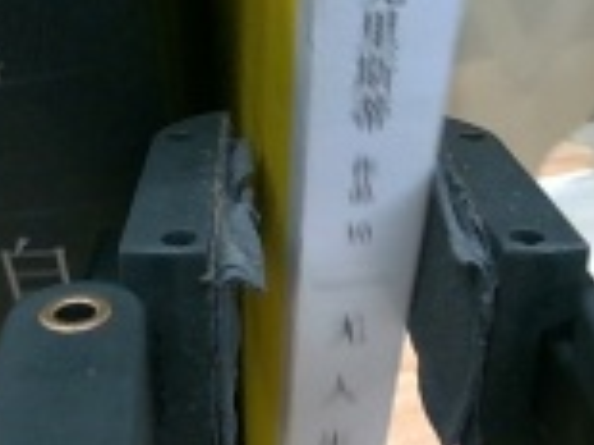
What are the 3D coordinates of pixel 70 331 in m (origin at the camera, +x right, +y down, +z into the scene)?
(-0.019, 0.009, 0.070)

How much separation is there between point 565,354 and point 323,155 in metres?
0.030

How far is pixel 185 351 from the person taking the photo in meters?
0.081

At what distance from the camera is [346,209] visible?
0.087 metres

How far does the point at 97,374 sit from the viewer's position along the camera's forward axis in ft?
0.215

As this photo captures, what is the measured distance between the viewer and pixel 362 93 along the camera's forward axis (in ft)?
0.267

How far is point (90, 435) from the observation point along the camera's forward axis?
0.059m

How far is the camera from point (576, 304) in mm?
81

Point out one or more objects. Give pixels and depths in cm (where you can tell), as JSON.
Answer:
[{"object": "dark book", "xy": [5, 17]}, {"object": "yellow-and-white book", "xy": [354, 132], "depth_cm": 8.4}]

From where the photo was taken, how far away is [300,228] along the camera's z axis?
3.43 inches

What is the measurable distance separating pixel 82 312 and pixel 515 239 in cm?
4.2

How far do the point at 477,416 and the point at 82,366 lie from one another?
0.134 feet

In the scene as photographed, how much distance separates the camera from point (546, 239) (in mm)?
81

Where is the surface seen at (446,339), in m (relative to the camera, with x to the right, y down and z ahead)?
(0.015, 0.012, 0.088)
